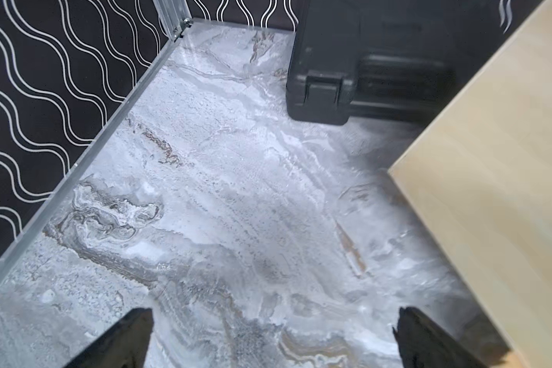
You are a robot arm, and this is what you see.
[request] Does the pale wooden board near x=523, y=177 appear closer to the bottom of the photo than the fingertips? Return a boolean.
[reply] False.
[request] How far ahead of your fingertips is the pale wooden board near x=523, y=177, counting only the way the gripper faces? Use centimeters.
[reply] Something like 6.2cm.
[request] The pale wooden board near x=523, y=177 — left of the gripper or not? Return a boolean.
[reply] false
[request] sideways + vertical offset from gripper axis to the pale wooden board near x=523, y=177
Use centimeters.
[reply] You'd move 13.2cm right and 2.6cm up.
